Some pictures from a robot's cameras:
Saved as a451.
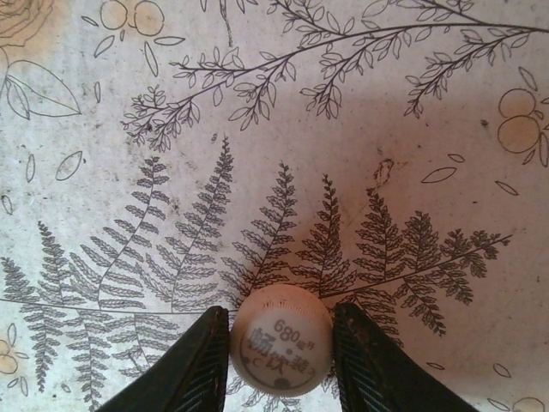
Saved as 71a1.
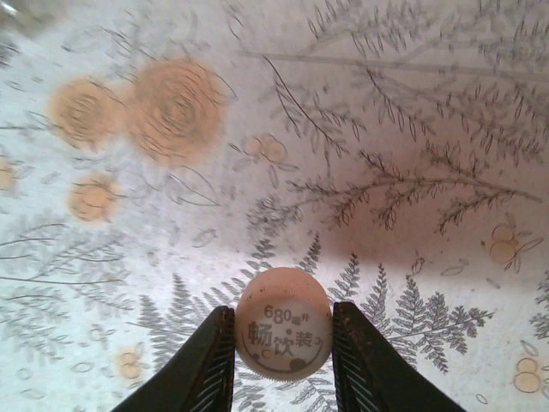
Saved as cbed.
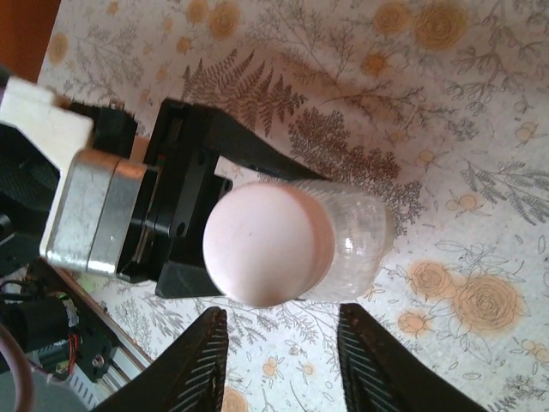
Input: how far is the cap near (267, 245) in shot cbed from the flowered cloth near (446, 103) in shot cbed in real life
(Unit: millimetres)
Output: 232
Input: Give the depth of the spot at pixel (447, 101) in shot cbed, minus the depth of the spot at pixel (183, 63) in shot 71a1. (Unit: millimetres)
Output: 121
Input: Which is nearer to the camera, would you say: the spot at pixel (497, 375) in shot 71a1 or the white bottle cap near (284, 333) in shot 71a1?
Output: white bottle cap near (284, 333) in shot 71a1
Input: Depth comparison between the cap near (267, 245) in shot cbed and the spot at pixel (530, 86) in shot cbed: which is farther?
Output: spot at pixel (530, 86) in shot cbed
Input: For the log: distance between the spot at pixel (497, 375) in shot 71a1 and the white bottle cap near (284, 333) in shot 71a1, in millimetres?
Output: 118
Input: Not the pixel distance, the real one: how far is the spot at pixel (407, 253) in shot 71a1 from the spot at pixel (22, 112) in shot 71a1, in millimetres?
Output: 183
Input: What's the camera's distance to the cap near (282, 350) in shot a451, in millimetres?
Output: 89
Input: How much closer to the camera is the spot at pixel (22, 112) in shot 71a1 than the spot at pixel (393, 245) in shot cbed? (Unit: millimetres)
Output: 129
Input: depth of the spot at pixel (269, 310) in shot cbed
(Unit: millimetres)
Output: 331
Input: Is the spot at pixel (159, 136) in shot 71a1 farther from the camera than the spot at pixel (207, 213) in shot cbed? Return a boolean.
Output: false
